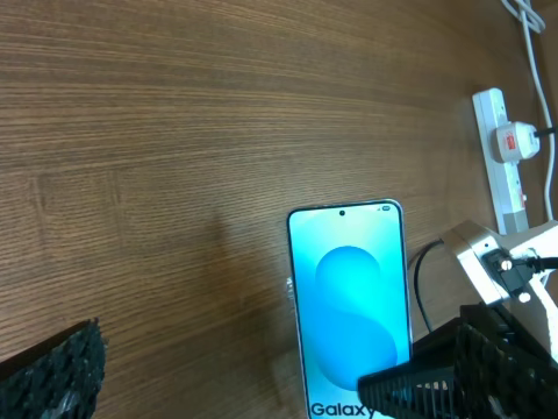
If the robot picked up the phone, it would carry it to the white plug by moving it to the right in the frame.
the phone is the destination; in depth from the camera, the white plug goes closer
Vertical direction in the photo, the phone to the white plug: up.
